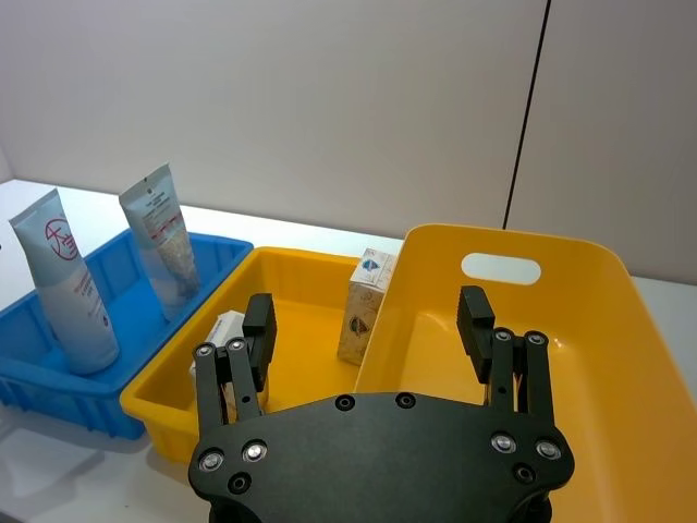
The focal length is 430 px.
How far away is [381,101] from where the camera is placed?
0.566 meters

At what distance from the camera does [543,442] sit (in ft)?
0.356

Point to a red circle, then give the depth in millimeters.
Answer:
[61, 239], 364 millimeters

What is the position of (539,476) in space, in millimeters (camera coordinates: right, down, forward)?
(44, 50, 98)

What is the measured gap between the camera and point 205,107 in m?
0.652

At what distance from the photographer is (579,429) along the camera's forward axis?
1.233ft

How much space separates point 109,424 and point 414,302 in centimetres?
31.8

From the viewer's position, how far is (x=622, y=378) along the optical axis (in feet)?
1.160

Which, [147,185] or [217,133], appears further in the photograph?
[217,133]

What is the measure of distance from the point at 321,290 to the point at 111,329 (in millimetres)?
222

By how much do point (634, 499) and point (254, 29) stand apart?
0.638 metres

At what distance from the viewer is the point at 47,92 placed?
72.5cm

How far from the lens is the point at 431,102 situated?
21.51 inches

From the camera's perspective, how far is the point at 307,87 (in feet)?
1.926

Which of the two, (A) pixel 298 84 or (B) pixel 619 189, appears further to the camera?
(A) pixel 298 84

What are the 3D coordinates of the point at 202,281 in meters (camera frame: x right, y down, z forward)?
(-0.189, 0.027, 0.546)

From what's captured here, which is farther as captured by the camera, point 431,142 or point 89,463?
point 431,142

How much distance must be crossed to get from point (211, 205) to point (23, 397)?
1.445 feet
